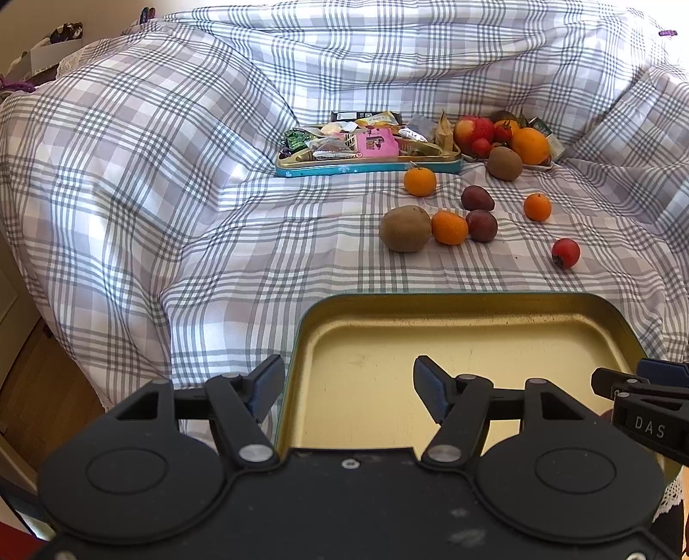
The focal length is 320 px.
**Question:** what is distance of the teal tin at (366, 166) to the camera
I need it in centimetres. Return JSON.
**Answer:** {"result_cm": 46.3}

**Question:** what is distance of the red tomato at (566, 253) to the camera
I need it in centimetres. Return JSON.
**Answer:** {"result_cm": 29.5}

**Question:** what is distance of the kiwi at (504, 163) to the camera
I need it in centimetres. Return JSON.
**Answer:** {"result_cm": 44.1}

**Question:** what is distance of the gold tin tray at (452, 315) to the camera
I need it in centimetres. Return JSON.
**Answer:** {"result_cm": 27.8}

**Question:** what is distance of the apple at (473, 129) to the camera
I need it in centimetres. Return JSON.
**Answer:** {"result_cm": 48.1}

**Question:** what is distance of pixel (375, 213) to the camera
I need it in centimetres. Return JSON.
**Answer:** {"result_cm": 39.5}

